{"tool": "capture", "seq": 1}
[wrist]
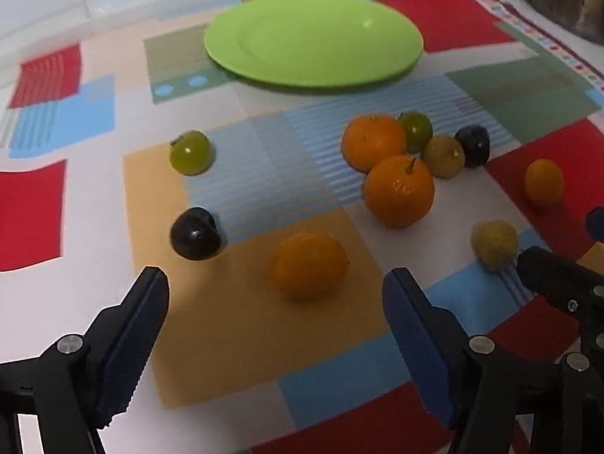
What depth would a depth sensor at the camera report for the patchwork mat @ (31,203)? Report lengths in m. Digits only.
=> 0.221
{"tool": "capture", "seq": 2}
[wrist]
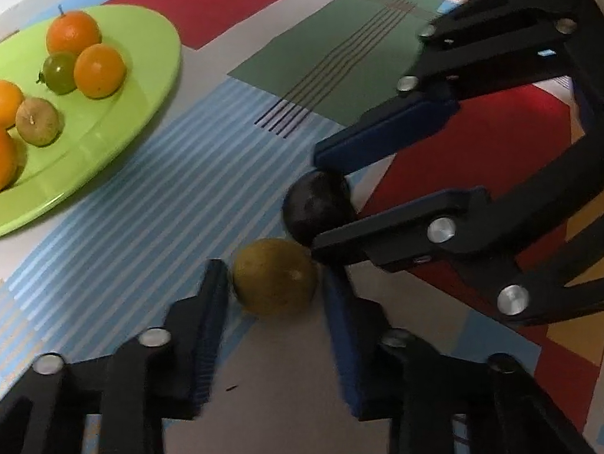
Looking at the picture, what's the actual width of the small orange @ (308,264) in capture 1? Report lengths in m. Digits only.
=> 0.038
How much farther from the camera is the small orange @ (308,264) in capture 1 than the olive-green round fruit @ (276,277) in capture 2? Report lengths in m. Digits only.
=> 0.055
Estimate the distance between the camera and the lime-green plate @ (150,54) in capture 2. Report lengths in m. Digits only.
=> 0.200
